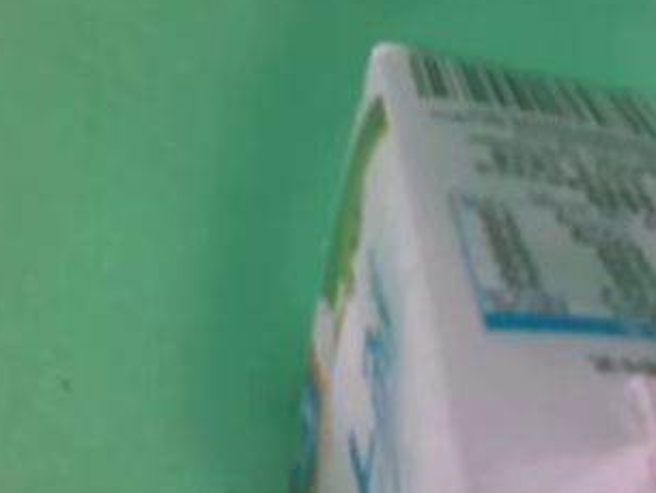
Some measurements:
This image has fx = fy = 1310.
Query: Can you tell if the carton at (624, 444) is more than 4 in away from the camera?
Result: No.
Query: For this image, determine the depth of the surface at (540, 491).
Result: 8.0 cm.
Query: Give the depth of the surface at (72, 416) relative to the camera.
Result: 18.9 cm.
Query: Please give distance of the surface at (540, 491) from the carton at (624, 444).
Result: 0.7 cm.
